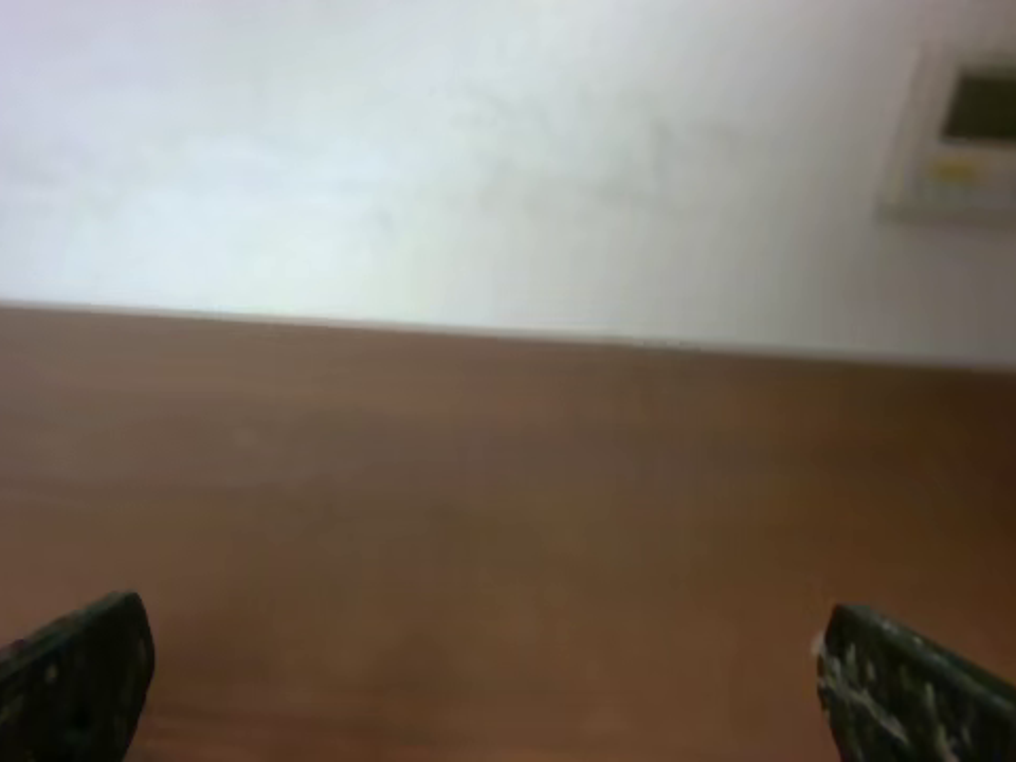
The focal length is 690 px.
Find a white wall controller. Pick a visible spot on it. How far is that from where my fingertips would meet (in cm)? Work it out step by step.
Where the fingertips would meet: at (490, 632), depth ~ 9.5 cm
White wall controller: at (993, 104), depth ~ 52.7 cm
Ahead = object depth - fingertip depth = 52.7 - 9.5 = 43.2 cm
Right of the fingertips ~ 38.9 cm
Down from the fingertips ~ -24.8 cm
Total distance = sqrt(ahead**2 + right**2 + down**2) = sqrt(43.2**2 + 38.9**2 + (-24.8)**2) = 63.2 cm
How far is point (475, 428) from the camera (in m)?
0.484
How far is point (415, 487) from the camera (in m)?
0.419
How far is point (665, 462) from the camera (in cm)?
46.0
